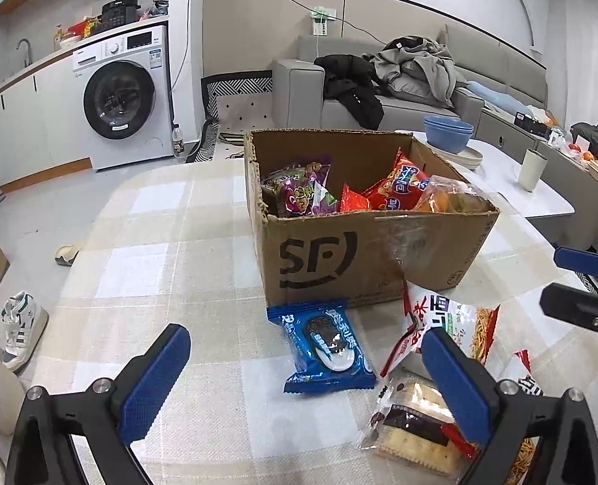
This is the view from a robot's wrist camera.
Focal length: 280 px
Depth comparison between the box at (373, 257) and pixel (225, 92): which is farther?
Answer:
Pixel (225, 92).
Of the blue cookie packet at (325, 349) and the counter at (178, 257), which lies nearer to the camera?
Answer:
the blue cookie packet
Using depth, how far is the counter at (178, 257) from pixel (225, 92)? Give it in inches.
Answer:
I get 94.8 in.
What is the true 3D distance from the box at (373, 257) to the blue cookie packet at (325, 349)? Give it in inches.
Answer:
It's about 3.5 in.
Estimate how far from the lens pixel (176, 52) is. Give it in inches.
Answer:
Roughly 58.5 in.
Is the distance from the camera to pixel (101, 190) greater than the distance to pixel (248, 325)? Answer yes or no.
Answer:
yes
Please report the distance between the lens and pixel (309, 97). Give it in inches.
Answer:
It's 63.8 in away.
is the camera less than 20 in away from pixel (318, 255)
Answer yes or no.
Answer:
yes
